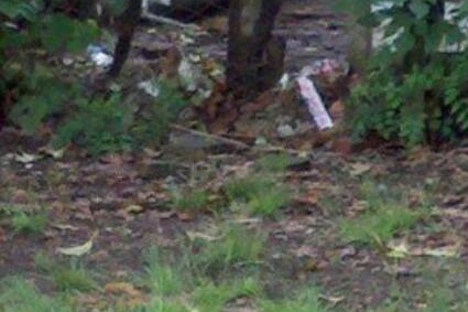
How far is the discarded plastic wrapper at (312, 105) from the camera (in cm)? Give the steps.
Edge pixels: (299, 74), (327, 129)
Physical span: about 28.9 cm
Span in pixels = sqrt((327 - 299)^2 + (129 - 74)^2) = 62 px
Focal length: about 2770 px
Distance from the camera = focal length * physical span / span in pixels = 2770 * 28.9 / 62 = 1291.2 cm
